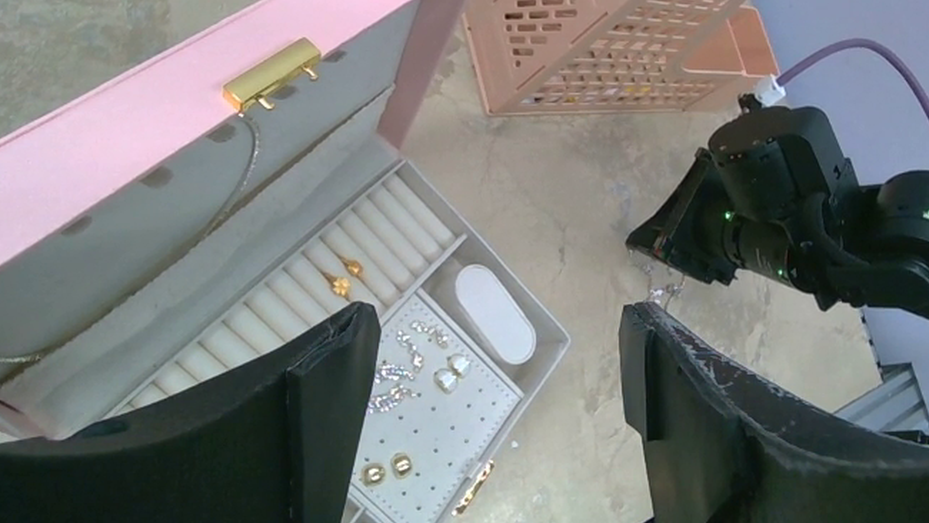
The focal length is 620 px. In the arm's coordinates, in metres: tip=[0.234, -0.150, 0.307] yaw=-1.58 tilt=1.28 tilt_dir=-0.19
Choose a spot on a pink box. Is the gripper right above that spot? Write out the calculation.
Pink box: pixel (95, 192)
Going straight down, the gripper lands at: (268, 408)
Gap right in the picture ≈ -0.092 m
Gap up in the picture ≈ 0.029 m
Picture right, in the arm's axes = (cos(yaw), sin(yaw)) = (cos(-1.58), sin(-1.58)) = (-0.009, -1.000)
Picture up, in the arm's axes = (-sin(yaw), cos(yaw)) = (1.000, -0.009)
Move = gap right × picture right + gap up × picture up = -0.092 × (-0.009, -1.000) + 0.029 × (1.000, -0.009) = (0.030, 0.092) m
Target = tip + move = (0.234, -0.150) + (0.030, 0.092) = (0.264, -0.058) m
Distance to move = √(0.030² + 0.092²) = 0.097 m
Lined up (within 0.02 m)? 0.097 ≥ 0.02, so no
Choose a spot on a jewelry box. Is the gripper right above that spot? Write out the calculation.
Jewelry box: pixel (207, 206)
Going straight down, the gripper lands at: (268, 408)
Gap right in the picture ≈ -0.063 m
Gap up in the picture ≈ 0.066 m
Picture right, in the arm's axes = (cos(yaw), sin(yaw)) = (cos(-1.58), sin(-1.58)) = (-0.009, -1.000)
Picture up, in the arm's axes = (-sin(yaw), cos(yaw)) = (1.000, -0.009)
Move = gap right × picture right + gap up × picture up = -0.063 × (-0.009, -1.000) + 0.066 × (1.000, -0.009) = (0.067, 0.062) m
Target = tip + move = (0.234, -0.150) + (0.067, 0.062) = (0.301, -0.088) m
Distance to move = √(0.067² + 0.062²) = 0.091 m
Lined up (within 0.02 m)? 0.091 ≥ 0.02, so no
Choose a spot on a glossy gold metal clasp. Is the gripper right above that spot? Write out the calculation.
Glossy gold metal clasp: pixel (246, 92)
Going straight down, the gripper lands at: (268, 408)
Gap right in the picture ≈ -0.064 m
Gap up in the picture ≈ 0.065 m
Picture right, in the arm's axes = (cos(yaw), sin(yaw)) = (cos(-1.58), sin(-1.58)) = (-0.009, -1.000)
Picture up, in the arm's axes = (-sin(yaw), cos(yaw)) = (1.000, -0.009)
Move = gap right × picture right + gap up × picture up = -0.064 × (-0.009, -1.000) + 0.065 × (1.000, -0.009) = (0.066, 0.063) m
Target = tip + move = (0.234, -0.150) + (0.066, 0.063) = (0.300, -0.087) m
Distance to move = √(0.066² + 0.063²) = 0.091 m
Lined up (within 0.02 m)? 0.091 ≥ 0.02, so no
